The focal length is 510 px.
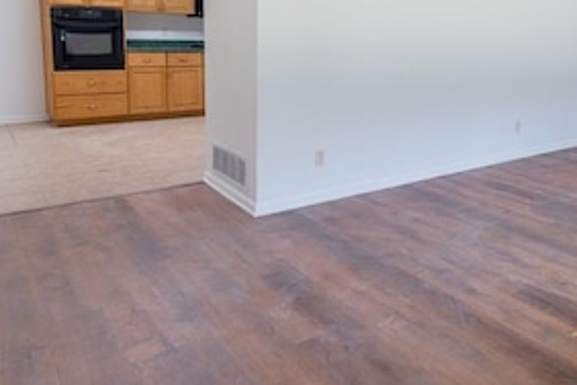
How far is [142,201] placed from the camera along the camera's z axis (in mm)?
3963

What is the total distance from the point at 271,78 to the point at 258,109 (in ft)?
0.73

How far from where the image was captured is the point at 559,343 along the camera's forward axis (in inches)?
85.0

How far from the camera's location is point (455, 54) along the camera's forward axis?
416cm

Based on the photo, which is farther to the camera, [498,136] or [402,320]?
[498,136]

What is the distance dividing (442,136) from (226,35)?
6.80ft

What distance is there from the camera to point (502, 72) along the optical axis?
15.0 ft

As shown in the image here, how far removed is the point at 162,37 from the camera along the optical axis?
7394mm

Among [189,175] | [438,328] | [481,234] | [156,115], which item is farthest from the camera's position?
[156,115]

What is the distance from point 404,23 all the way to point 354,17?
49 centimetres

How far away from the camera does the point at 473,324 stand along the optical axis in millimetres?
2321

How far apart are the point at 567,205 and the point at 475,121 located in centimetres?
121

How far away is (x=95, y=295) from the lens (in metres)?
2.71

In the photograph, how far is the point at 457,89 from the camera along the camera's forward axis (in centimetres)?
430

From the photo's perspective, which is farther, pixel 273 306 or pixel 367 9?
pixel 367 9

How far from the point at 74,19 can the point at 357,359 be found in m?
5.59

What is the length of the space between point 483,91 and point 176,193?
9.39 ft

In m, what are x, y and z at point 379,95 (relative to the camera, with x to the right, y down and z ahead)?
(0.73, -0.78, 3.85)

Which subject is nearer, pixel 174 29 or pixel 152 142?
pixel 152 142

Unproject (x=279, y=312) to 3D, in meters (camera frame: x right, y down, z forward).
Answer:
(-0.01, 0.52, 2.51)

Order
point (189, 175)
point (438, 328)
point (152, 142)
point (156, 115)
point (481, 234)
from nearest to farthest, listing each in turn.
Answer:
point (438, 328) → point (481, 234) → point (189, 175) → point (152, 142) → point (156, 115)

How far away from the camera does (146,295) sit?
270 cm

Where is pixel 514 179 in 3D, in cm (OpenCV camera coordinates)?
(206, -13, 436)
